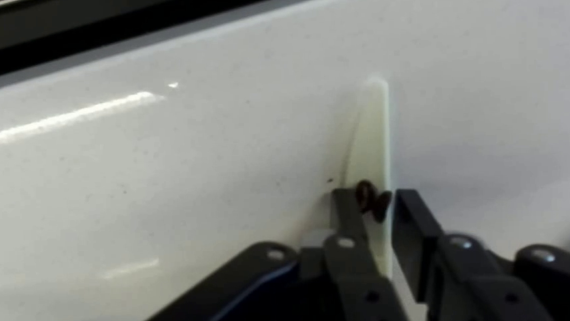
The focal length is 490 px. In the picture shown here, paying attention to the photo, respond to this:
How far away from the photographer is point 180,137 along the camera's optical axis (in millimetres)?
159

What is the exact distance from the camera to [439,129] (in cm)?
16.9

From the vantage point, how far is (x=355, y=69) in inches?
6.24

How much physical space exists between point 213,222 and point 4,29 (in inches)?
4.45

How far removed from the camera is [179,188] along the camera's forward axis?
16.5cm

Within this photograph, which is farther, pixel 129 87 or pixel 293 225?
pixel 293 225

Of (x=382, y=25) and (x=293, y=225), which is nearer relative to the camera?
(x=382, y=25)

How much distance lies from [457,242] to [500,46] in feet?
0.241

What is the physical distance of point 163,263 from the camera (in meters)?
0.174

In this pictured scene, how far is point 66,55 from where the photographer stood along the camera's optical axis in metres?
0.203

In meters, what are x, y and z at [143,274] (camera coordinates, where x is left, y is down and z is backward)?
(0.051, 0.041, -0.174)

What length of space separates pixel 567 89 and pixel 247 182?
0.378 ft

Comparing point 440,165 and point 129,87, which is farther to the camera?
point 440,165

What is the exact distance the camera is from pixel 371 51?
157mm

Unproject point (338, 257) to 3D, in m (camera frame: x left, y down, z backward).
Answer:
(-0.013, 0.024, -0.119)

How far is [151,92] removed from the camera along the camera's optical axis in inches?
6.02

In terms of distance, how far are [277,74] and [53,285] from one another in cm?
10.8

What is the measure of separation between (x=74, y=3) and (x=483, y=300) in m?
0.177

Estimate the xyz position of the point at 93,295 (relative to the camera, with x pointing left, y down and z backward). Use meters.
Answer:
(0.069, 0.049, -0.175)

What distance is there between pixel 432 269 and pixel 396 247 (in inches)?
1.50

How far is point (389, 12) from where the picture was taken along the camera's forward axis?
154 millimetres
